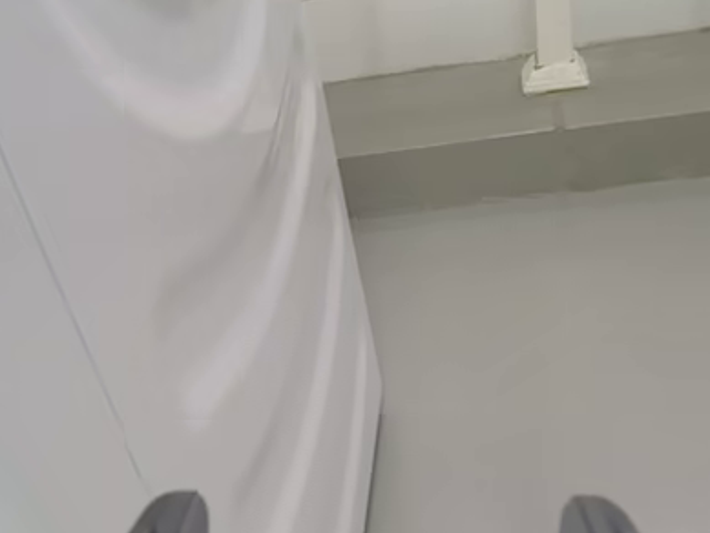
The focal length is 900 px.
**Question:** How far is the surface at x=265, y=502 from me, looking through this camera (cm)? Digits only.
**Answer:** 38.7

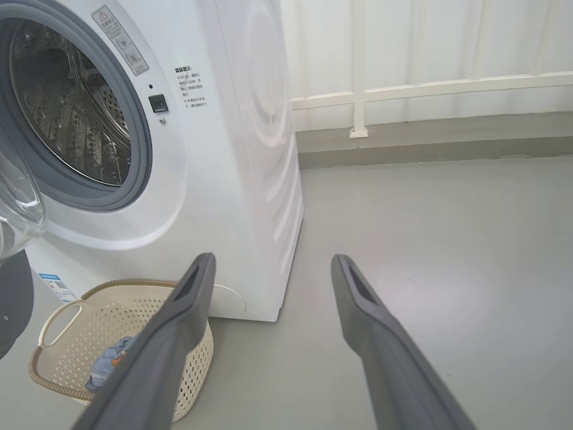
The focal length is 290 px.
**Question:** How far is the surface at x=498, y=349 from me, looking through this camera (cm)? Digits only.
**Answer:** 52.3

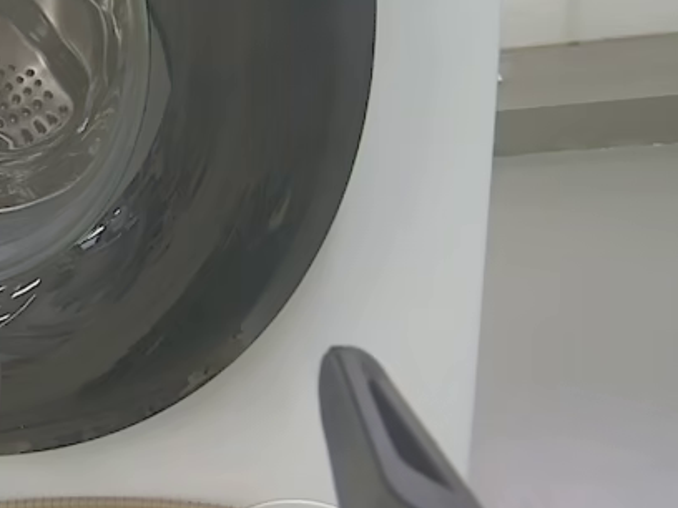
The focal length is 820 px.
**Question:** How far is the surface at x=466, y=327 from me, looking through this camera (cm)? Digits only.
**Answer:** 47.3

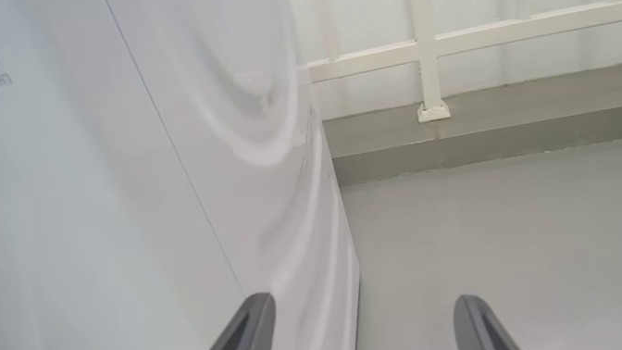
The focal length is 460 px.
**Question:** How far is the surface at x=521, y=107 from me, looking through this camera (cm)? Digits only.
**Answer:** 104.1

